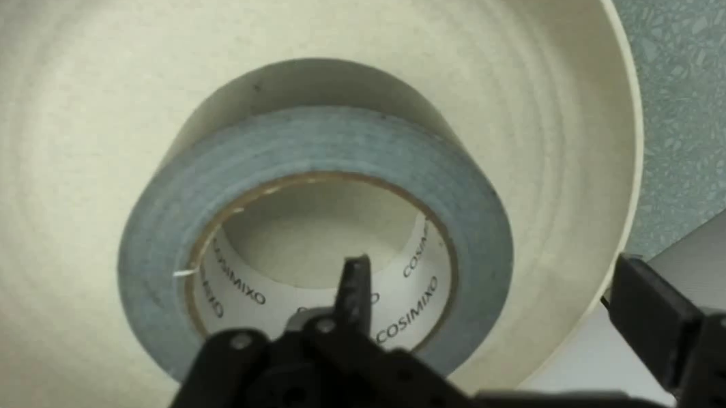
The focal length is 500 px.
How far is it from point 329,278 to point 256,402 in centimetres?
10.7

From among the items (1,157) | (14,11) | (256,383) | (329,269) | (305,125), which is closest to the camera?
(256,383)

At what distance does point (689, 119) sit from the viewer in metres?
0.206

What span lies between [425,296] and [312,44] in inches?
3.82

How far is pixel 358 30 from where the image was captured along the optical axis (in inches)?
6.74

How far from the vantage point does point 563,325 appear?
198 millimetres

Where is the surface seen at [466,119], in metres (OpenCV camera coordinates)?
(0.040, -0.033, 0.191)

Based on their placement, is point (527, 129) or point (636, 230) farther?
point (636, 230)

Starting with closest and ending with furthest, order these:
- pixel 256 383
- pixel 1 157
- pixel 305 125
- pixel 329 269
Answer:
pixel 256 383
pixel 305 125
pixel 1 157
pixel 329 269

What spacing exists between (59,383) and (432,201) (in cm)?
16.6

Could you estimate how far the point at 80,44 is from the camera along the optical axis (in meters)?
0.164

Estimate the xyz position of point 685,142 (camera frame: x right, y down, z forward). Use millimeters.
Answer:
(141, -27, 212)

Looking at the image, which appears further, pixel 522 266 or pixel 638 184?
pixel 522 266

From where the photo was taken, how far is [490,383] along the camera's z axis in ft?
0.699

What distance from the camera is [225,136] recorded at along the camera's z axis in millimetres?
130

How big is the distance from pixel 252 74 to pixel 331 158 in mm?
55

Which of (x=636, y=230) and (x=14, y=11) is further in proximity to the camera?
(x=636, y=230)

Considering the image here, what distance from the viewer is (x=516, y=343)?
21.2 cm

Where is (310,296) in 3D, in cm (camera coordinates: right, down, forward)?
(-2.2, 4.0, 21.4)

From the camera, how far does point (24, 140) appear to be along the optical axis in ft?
0.575

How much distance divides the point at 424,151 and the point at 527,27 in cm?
7.3

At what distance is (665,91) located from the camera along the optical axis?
0.649 feet

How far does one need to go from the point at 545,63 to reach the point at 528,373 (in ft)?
0.409
